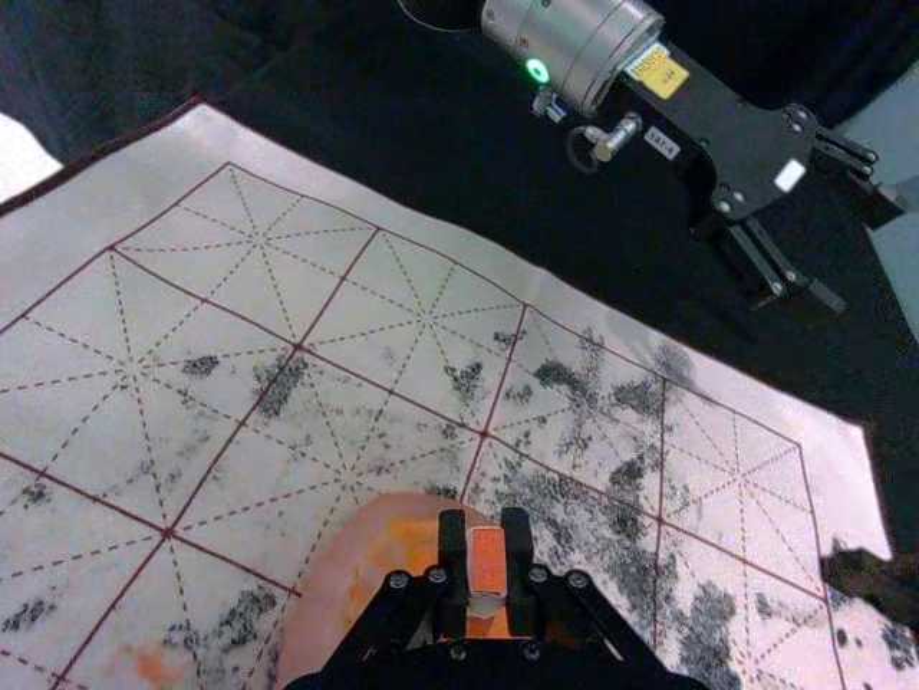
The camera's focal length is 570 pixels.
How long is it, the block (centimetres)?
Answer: About 2.4 centimeters
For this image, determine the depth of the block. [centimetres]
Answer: About 14.9 centimeters
